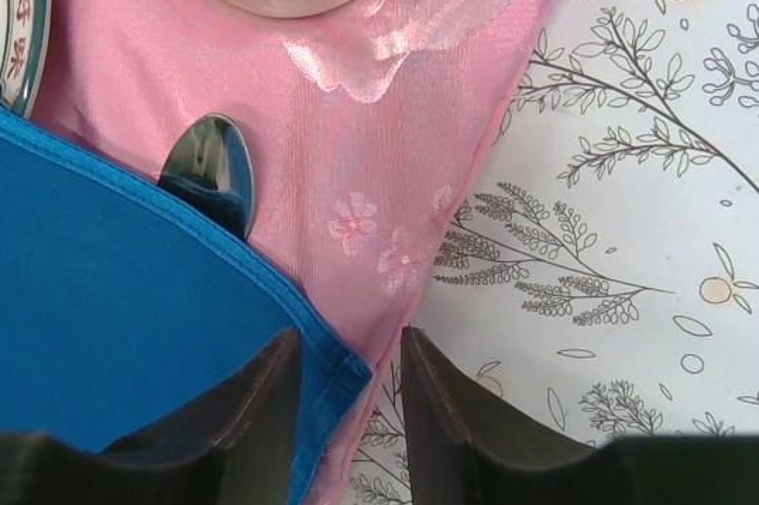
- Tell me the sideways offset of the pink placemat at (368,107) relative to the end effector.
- 0.005 m to the right
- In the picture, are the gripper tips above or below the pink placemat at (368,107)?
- below
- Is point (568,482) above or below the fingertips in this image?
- below
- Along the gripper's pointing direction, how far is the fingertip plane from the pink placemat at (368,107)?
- 0.062 m
